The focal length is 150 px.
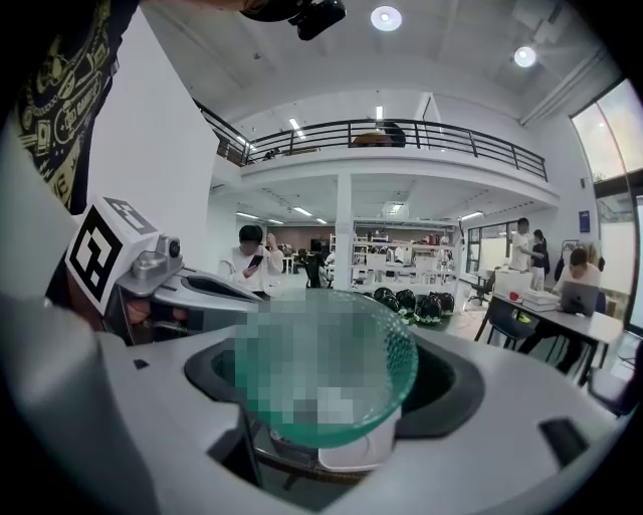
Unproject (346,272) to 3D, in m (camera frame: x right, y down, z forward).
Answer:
(0.330, 0.316, 2.565)

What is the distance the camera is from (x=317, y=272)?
9.823 feet

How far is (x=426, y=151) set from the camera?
2.001 meters

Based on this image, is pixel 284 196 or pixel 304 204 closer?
pixel 284 196

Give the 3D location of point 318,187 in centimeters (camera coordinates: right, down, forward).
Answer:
(-19.9, -167.7, 366.7)

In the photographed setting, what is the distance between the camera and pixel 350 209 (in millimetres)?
2537

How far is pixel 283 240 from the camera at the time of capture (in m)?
7.769

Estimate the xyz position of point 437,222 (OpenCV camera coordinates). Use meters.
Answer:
(1.842, -0.513, 2.175)

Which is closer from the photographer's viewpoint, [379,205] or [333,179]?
[333,179]

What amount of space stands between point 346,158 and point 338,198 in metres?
0.744

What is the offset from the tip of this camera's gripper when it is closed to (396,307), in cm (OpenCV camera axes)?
(92.4, 65.6, 173.4)

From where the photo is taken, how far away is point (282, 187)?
3.762 m

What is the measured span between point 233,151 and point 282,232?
5003 millimetres

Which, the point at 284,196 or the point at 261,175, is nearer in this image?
the point at 261,175

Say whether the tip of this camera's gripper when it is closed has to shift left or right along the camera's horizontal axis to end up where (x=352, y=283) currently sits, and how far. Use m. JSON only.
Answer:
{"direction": "right", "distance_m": 0.496}

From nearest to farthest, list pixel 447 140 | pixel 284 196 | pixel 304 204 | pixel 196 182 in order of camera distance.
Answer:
pixel 196 182 < pixel 447 140 < pixel 284 196 < pixel 304 204

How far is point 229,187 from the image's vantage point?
3282mm

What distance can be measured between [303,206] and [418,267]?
14.450 ft

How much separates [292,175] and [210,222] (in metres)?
2.984

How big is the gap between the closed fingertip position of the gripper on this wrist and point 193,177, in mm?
1481

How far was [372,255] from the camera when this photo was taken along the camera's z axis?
8.251 feet

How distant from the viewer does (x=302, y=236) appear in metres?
7.665

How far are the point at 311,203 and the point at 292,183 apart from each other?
2130 millimetres

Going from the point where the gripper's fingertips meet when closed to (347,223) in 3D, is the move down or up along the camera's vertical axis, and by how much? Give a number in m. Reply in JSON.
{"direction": "up", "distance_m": 0.559}

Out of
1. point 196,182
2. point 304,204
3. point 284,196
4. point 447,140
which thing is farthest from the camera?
point 304,204

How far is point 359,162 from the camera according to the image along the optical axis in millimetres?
2391

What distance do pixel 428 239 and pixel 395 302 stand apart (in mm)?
1349
